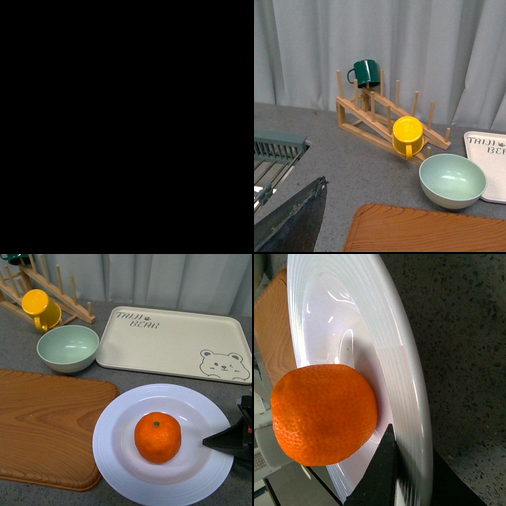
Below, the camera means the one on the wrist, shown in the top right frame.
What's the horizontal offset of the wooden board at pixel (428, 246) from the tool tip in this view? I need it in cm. 3.5cm to the right
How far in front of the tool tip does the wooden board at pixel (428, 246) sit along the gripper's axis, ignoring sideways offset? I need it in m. 0.178m
